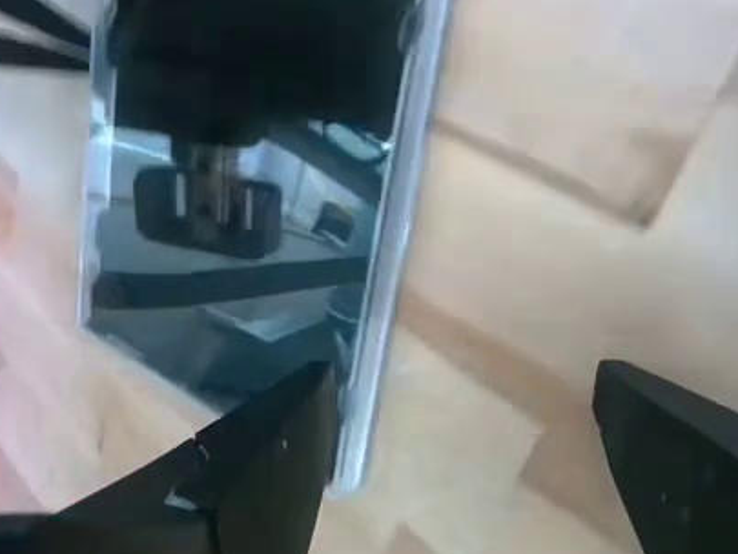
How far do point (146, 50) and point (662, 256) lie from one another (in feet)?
0.548

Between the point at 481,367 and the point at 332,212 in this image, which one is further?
the point at 332,212

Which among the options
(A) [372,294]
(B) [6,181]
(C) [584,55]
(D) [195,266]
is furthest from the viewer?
(B) [6,181]

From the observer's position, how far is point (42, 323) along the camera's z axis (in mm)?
262

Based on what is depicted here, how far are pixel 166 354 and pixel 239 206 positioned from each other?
0.063m

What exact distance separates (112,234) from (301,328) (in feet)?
0.320

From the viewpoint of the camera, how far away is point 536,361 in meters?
0.119

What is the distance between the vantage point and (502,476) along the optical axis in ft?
0.413

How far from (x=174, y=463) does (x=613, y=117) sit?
9.1cm

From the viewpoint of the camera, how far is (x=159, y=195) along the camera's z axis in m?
0.198

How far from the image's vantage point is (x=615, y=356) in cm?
10.8

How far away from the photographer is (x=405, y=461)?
143 millimetres

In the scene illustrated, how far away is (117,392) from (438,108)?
0.166 metres

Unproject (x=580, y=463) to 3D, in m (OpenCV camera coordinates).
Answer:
(0.042, 0.037, 0.114)

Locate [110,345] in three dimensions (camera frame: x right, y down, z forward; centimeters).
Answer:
(-9.5, 2.6, 22.8)

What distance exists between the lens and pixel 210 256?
184mm

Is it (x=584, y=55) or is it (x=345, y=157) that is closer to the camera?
(x=584, y=55)

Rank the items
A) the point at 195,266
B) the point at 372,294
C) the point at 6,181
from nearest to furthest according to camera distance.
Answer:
the point at 372,294 → the point at 195,266 → the point at 6,181

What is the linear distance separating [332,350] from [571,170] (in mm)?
76

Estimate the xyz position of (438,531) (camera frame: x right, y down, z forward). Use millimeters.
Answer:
(17, 60, 138)

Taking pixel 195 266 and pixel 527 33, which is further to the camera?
pixel 195 266

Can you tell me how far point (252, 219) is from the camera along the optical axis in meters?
0.170

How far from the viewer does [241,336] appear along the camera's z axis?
0.178 m
